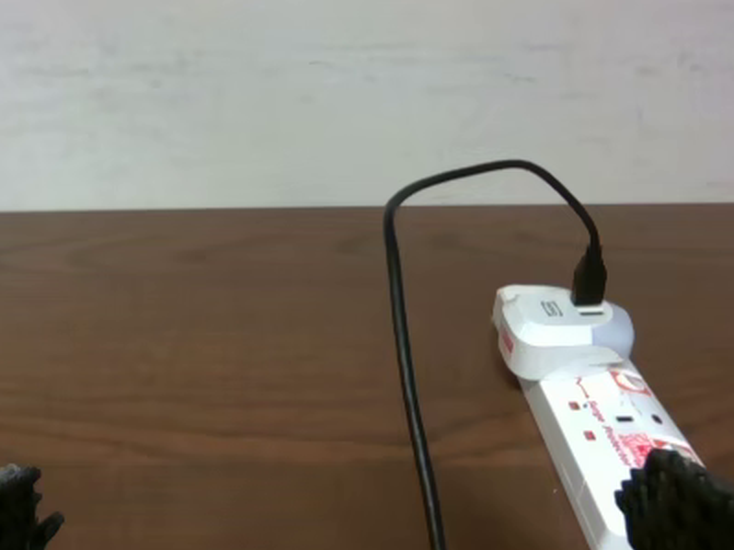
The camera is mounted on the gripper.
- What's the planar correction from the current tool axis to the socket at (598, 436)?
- 13.9 centimetres right; 11.4 centimetres down
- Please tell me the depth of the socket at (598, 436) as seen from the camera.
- approximately 29.6 centimetres
